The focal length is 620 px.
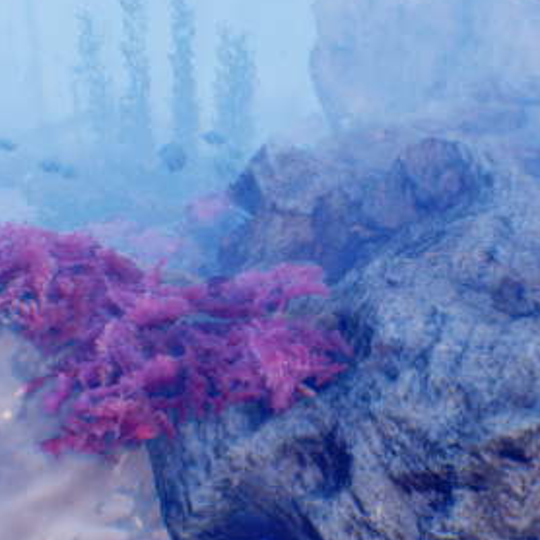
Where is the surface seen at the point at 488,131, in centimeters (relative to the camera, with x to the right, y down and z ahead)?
(510, -324, 1368)

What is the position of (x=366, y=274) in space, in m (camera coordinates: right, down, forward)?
(1.06, 0.05, 6.61)

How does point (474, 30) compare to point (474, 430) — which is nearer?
point (474, 430)

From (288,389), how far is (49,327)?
2.34m

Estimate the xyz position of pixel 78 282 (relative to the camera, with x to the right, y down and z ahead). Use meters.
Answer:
(-1.77, 0.11, 6.45)

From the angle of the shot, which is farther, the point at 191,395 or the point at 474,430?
the point at 191,395

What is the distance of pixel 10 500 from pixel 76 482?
495 mm

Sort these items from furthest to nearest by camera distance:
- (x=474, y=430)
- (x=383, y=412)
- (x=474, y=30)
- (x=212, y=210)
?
(x=474, y=30)
(x=212, y=210)
(x=383, y=412)
(x=474, y=430)

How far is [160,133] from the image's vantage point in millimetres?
35238

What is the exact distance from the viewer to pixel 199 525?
560cm

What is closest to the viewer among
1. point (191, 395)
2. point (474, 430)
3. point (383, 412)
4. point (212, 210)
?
point (474, 430)

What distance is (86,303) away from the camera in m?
6.51

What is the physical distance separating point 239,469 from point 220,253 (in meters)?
5.85

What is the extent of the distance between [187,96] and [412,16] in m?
9.39

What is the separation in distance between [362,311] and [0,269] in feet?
11.0

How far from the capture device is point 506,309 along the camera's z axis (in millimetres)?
5904

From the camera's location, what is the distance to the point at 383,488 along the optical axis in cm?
485

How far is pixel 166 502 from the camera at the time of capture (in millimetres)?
5803

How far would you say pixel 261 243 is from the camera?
30.6 ft

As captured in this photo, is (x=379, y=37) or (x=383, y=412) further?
(x=379, y=37)

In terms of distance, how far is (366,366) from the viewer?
5587mm

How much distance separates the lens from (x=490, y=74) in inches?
602

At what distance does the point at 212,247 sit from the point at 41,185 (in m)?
13.1
